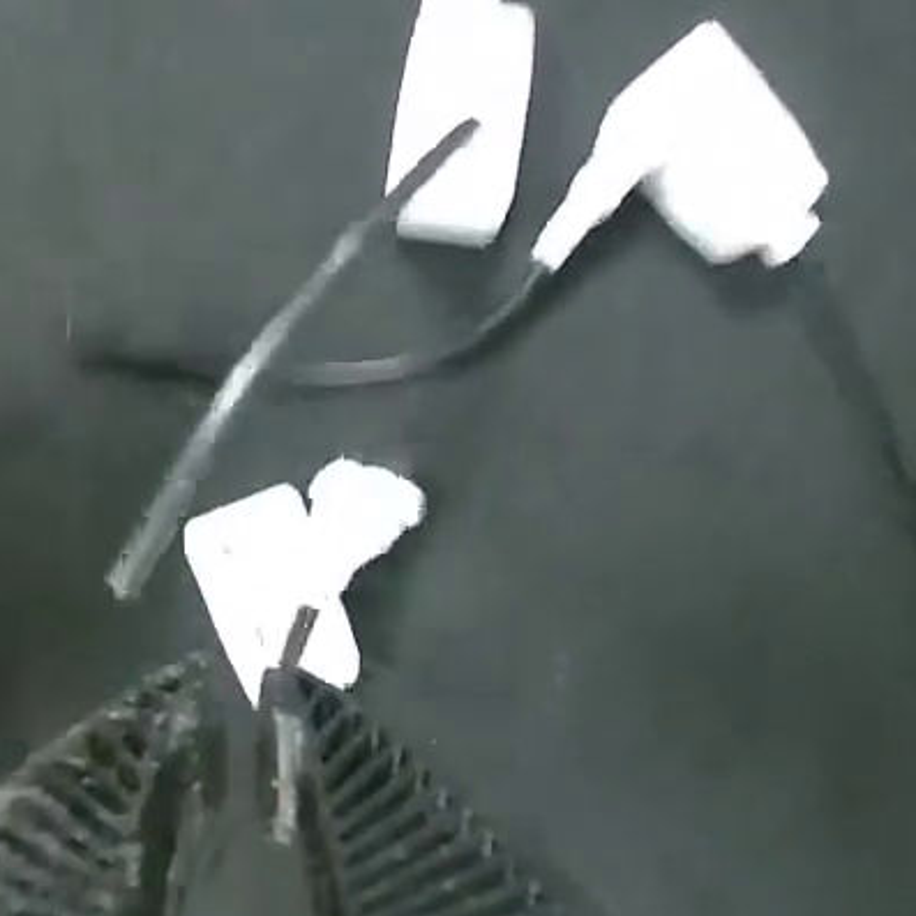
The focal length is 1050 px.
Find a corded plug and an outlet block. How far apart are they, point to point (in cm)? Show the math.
Corded plug: at (718, 169), depth: about 23.7 cm
Outlet block: at (464, 88), depth: about 23.7 cm
Gap in the image plane: about 6.0 cm
Depth gap = 23.7 - 23.7 = 0.0 cm
Straight-line distance = sqrt(gap in the image plane^2 + depth gap^2) = sqrt(6.0^2 + 0.0^2) = 6.0 cm
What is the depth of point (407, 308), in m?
0.262
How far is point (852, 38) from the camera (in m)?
0.259
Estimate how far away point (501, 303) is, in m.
0.263
